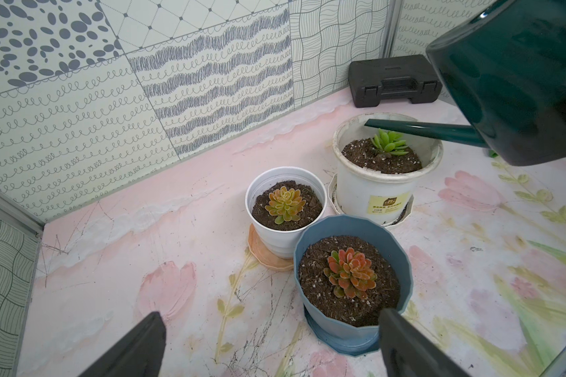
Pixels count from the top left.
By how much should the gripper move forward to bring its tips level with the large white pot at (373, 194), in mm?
269 millimetres or so.
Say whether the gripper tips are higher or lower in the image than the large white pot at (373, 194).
The gripper tips are lower in the image.
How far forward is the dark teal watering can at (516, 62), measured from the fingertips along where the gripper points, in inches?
Around 6.7 inches forward.
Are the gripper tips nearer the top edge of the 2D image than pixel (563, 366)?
Yes.
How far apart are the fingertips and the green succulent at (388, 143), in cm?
Something like 38.9 centimetres.
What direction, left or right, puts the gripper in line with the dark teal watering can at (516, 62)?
Looks like right.
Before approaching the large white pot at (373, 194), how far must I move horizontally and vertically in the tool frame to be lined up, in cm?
Move the gripper 16.7 centimetres to the right and 7.8 centimetres down.
